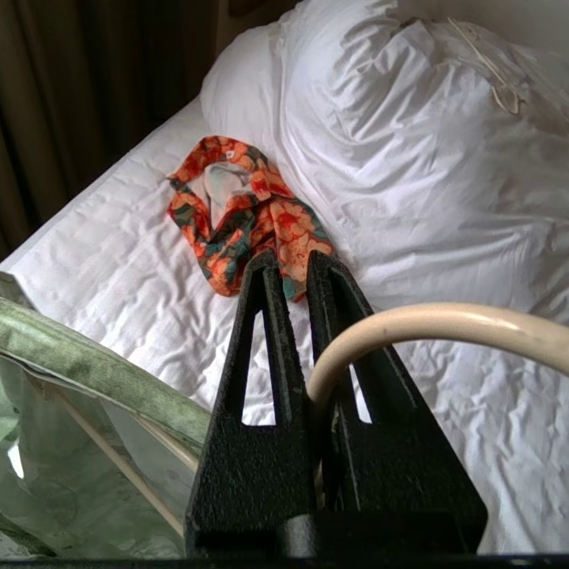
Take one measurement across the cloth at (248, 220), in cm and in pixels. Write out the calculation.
Actual span ≈ 22.9 cm
Endpoints: (198, 263), (288, 188)
Span in pixels = sqrt((288 - 198)^2 + (263 - 188)^2) = 117 px
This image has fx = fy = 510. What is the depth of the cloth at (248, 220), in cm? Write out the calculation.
Depth = focal length * actual span / span in pixels = 510 * 22.9 / 117 = 99.8 cm
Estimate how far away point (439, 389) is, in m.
0.861
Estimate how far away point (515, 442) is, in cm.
80.2
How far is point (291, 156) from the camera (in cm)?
102.1
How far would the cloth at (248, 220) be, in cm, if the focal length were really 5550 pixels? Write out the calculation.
Depth = focal length * actual span / span in pixels = 5550 * 22.9 / 117 = 1086.3 cm
